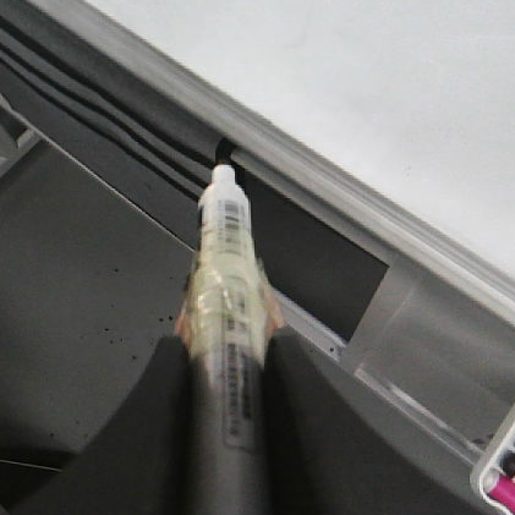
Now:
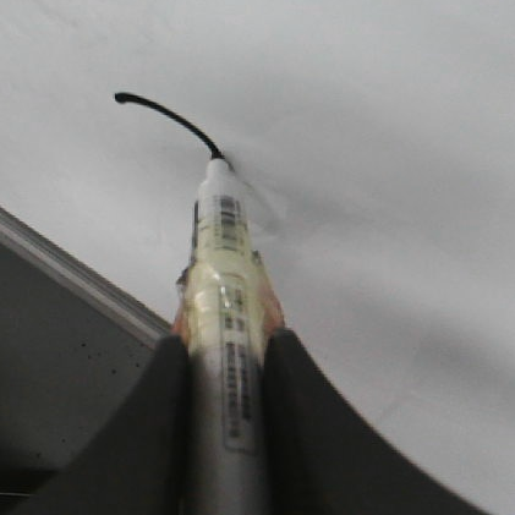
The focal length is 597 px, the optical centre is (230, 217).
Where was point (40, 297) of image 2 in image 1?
[68, 280]
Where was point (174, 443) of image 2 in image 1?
on the gripper
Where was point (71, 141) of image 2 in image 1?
out of view
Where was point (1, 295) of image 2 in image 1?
[31, 275]
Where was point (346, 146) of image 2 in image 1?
out of view
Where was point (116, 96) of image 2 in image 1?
out of view
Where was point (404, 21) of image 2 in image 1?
out of view
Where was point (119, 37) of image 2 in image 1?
out of view
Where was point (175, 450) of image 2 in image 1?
on the gripper
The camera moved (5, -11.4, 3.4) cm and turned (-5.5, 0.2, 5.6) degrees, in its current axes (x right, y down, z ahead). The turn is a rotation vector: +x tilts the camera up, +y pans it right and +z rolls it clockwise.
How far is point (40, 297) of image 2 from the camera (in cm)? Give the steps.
Match in image 1: (68, 280)
Lens distortion: small
Corrected for the turn = (68, 280) rotated by (5.5, -0.2, -5.6) degrees = (71, 238)
Disparity in y = 238 - 297 = -59 px
Pixels from centre = 238 - 217 = 21 px
Depth = (focal length * move down - pixels from centre * move ahead) / disparity = (597 * (-11.4) - 21 * 3.4) / (-59) = (-6805.8 - 71.4) / (-59) = -6877.2 / (-59) = 116.6 cm
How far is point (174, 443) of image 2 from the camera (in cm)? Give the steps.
Match in image 1: it moves with the camera, so can't triangulate
Depth by eye: about 8.2 cm
